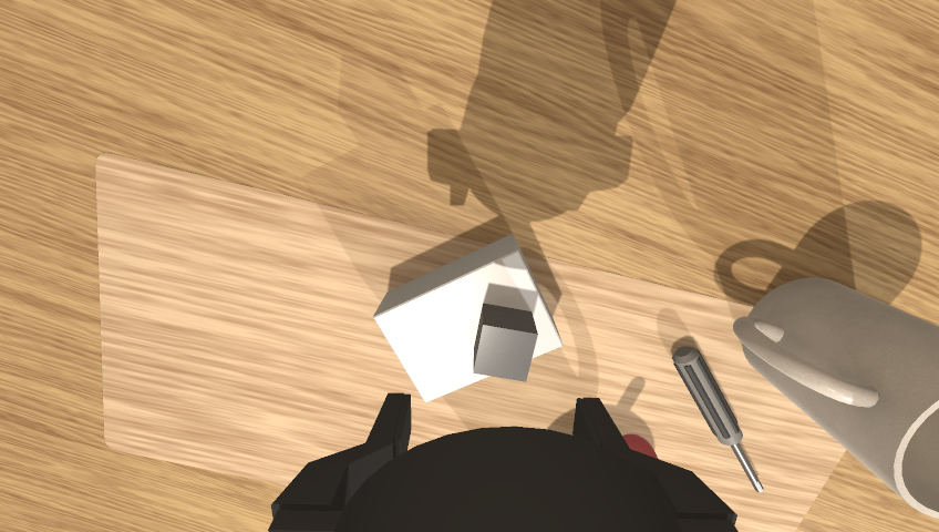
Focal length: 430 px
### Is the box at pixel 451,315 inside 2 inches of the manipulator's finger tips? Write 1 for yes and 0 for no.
0

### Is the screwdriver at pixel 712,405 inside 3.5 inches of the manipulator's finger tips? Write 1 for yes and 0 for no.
0

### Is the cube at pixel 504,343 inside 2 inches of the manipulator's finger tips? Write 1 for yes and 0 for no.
0

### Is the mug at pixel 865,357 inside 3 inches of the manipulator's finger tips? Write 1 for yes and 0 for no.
0

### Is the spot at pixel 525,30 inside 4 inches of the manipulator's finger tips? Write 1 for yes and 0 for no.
0

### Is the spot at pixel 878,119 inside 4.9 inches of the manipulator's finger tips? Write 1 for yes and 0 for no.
0

